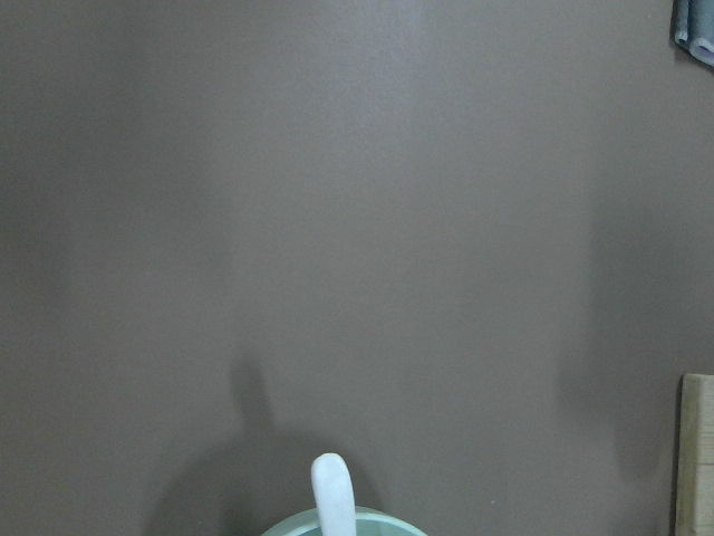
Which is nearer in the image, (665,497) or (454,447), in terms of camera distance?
(454,447)

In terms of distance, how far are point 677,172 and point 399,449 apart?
305mm

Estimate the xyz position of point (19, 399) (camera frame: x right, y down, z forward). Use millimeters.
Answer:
(-162, 61, 248)

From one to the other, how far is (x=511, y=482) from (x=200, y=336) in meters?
0.222

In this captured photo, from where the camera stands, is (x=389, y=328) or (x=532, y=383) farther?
(x=532, y=383)

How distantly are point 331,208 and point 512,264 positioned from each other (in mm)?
131

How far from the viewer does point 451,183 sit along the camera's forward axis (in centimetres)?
33.4

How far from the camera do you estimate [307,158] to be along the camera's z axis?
301mm

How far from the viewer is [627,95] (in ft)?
1.280

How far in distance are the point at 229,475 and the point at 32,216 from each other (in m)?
0.166

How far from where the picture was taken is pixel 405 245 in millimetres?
321

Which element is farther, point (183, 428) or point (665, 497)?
point (665, 497)

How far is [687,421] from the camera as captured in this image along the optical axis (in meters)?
0.384

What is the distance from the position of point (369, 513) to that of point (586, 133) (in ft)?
0.972

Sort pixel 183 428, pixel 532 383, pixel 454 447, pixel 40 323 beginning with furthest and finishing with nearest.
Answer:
pixel 532 383 > pixel 454 447 > pixel 183 428 > pixel 40 323

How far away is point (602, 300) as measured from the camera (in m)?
0.374

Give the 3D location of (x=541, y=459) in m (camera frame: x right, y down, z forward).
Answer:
(0.124, 0.127, 0.350)

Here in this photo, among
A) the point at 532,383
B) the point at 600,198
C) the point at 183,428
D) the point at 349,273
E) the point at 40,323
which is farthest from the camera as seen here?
the point at 600,198

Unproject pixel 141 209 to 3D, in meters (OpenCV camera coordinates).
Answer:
(-0.112, -0.032, 0.270)

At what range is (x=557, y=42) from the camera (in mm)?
369

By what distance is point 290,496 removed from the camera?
0.955ft

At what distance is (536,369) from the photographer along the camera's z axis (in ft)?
1.154
